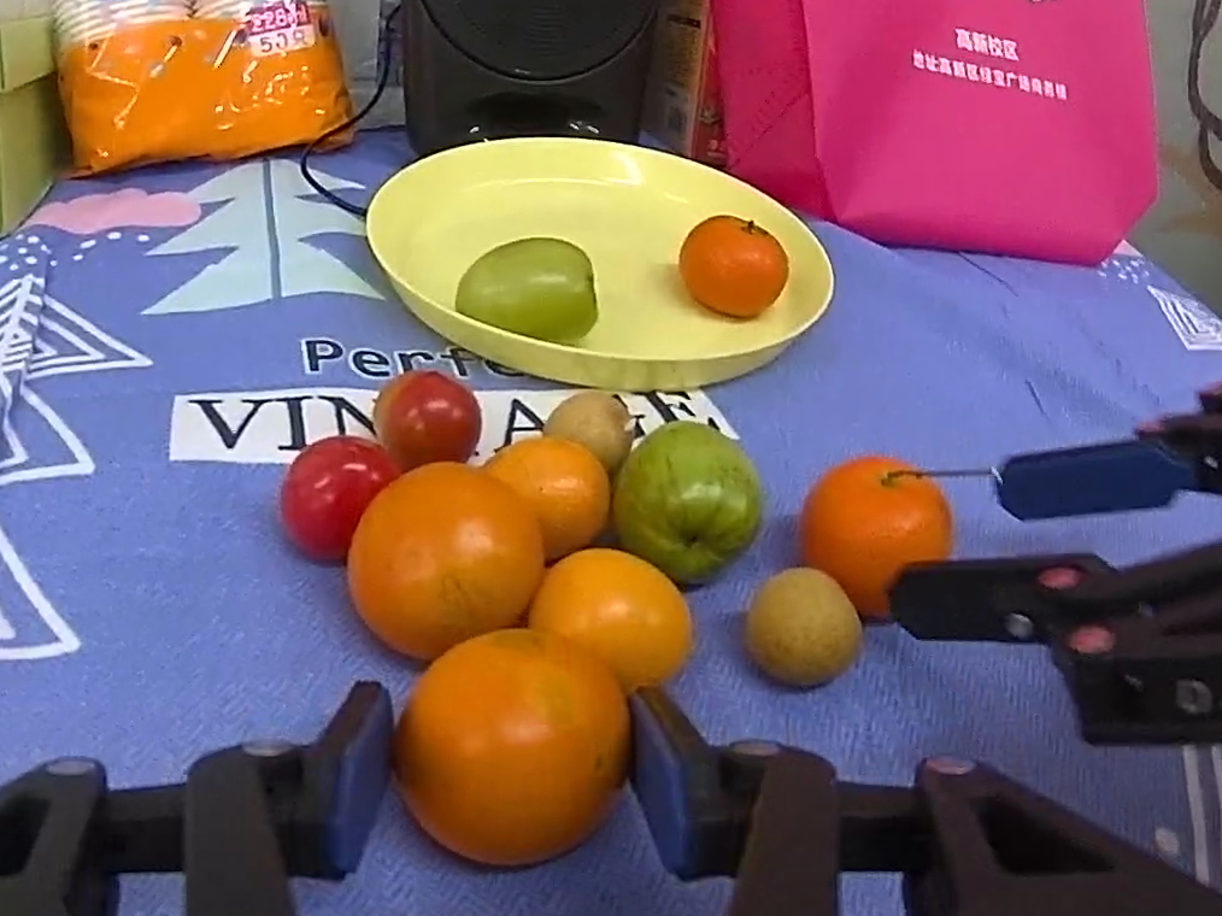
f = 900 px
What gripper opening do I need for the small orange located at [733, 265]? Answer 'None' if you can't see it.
Roughly 4.5cm
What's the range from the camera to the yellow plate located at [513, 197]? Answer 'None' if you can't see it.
Roughly 41.2cm
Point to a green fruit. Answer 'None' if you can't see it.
[528, 287]
